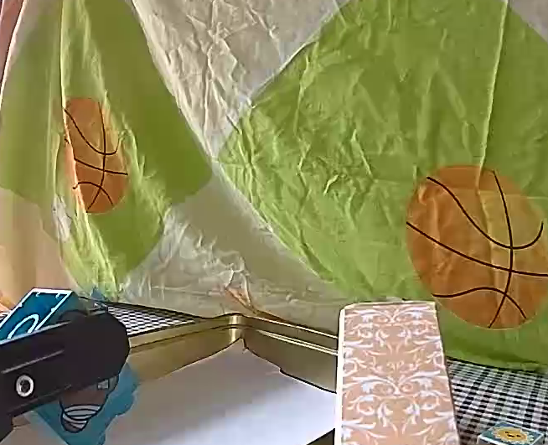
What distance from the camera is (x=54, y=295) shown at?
14.5 cm

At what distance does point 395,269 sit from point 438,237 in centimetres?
5.6

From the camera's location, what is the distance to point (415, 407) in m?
0.10

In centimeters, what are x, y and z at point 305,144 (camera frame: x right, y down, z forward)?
(3.1, -8.5, 55.5)

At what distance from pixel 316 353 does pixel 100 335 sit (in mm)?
294

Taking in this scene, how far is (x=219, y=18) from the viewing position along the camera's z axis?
1.978 feet

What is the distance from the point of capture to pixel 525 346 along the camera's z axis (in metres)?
0.46

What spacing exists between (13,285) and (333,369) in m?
0.61

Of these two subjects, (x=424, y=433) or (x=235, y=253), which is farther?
(x=235, y=253)

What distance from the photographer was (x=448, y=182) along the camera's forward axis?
0.49 m

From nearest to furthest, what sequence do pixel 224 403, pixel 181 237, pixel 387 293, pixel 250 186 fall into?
1. pixel 224 403
2. pixel 387 293
3. pixel 250 186
4. pixel 181 237

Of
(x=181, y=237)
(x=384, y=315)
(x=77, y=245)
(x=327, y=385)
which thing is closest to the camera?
(x=384, y=315)

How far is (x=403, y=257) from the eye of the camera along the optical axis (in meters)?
0.51

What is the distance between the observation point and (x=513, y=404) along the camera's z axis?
15.43 inches

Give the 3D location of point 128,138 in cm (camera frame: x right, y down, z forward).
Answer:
(-19.6, -11.8, 66.7)

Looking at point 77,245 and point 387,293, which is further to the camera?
point 77,245

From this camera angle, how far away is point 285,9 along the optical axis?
568 mm

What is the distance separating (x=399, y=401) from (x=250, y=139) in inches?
20.03

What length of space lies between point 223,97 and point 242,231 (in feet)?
0.53

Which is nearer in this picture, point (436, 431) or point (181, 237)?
point (436, 431)

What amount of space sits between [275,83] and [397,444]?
1.717 feet

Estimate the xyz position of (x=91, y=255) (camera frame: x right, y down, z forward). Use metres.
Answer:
(-0.255, 0.033, 0.690)

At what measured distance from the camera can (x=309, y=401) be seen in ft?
1.23
